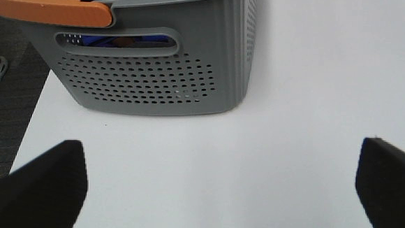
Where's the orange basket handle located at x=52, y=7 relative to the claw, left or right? Left.
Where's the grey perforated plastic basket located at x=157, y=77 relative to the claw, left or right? Left.
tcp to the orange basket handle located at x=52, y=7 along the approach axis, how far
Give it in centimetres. About 19.5 cm.
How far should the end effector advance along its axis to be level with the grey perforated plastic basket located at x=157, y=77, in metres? About 0.244 m.
